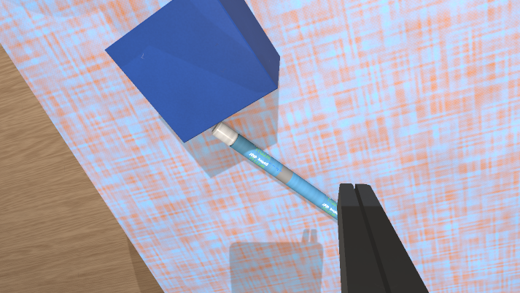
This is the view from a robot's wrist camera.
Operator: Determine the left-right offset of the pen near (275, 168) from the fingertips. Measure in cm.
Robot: 2.6 cm to the left.
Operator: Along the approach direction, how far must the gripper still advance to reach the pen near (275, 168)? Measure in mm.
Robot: 93 mm.
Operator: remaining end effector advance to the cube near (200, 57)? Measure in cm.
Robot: 5.0 cm.
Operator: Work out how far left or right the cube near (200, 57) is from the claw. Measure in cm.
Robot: 5.6 cm to the left.
